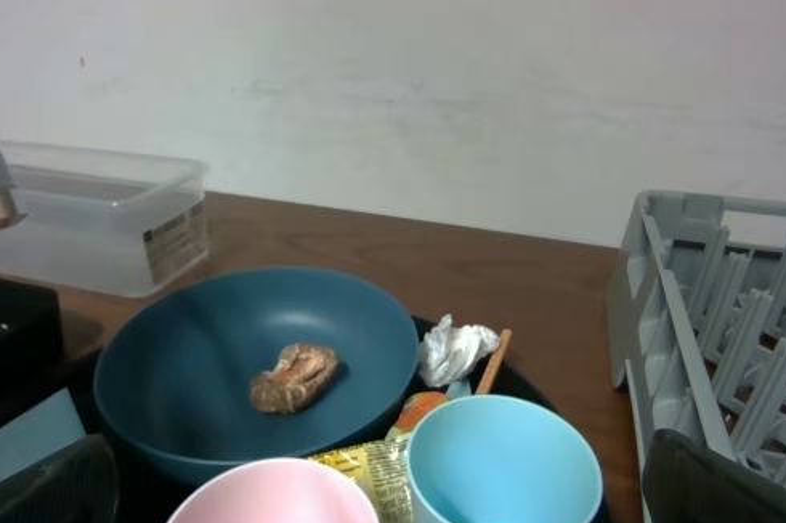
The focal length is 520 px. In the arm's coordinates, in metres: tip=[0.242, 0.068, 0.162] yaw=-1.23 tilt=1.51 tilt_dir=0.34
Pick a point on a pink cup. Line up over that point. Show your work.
Pink cup: pixel (276, 520)
Where the gripper would land: below the picture
Offset right in the picture ≈ -0.044 m
Offset up in the picture ≈ 0.075 m
Picture right, in the arm's axes = (cos(yaw), sin(yaw)) = (cos(-1.23), sin(-1.23)) = (0.334, -0.942)
Picture up, in the arm's axes = (-sin(yaw), cos(yaw)) = (0.942, 0.334)
Move = offset right · picture right + offset up · picture up = -0.044 · (0.334, -0.942) + 0.075 · (0.942, 0.334) = (0.056, 0.066) m
Goal = tip + move = (0.242, 0.068) + (0.056, 0.066) = (0.298, 0.134) m
Length of the move = √(0.056² + 0.066²) = 0.087 m
Lined up to begin with (within 0.02 m)? 0.087 ≥ 0.02, so no
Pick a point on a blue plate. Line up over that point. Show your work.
Blue plate: pixel (190, 350)
Where the gripper would land: below the picture
Offset right in the picture ≈ -0.145 m
Offset up in the picture ≈ 0.249 m
Picture right, in the arm's axes = (cos(yaw), sin(yaw)) = (cos(-1.23), sin(-1.23)) = (0.334, -0.942)
Picture up, in the arm's axes = (-sin(yaw), cos(yaw)) = (0.942, 0.334)
Move = offset right · picture right + offset up · picture up = -0.145 · (0.334, -0.942) + 0.249 · (0.942, 0.334) = (0.186, 0.220) m
Goal = tip + move = (0.242, 0.068) + (0.186, 0.220) = (0.428, 0.288) m
Length of the move = √(0.186² + 0.220²) = 0.288 m
Lined up to begin with (within 0.02 m)? 0.288 ≥ 0.02, so no
